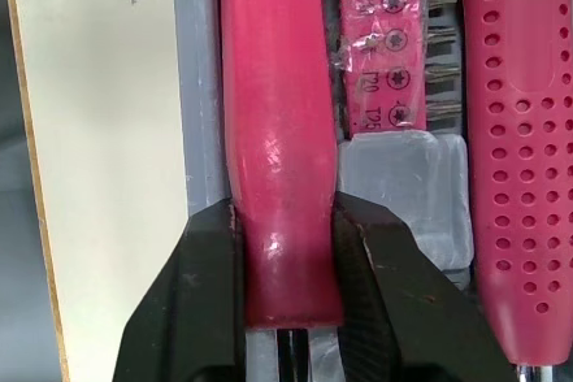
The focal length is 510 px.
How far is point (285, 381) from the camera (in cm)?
9.7
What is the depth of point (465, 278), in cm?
10.4
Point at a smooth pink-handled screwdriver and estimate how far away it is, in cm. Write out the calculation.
Location: (276, 156)
Opposite edges: (232, 191), (335, 185)
Size in the image = sqrt((335 - 232)^2 + (191 - 185)^2) = 103 px
Physical size: about 1.9 cm
Depth = focal length * physical size / size in the image = 510 * 1.9 / 103 = 9.4 cm
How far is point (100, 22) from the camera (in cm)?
12.3
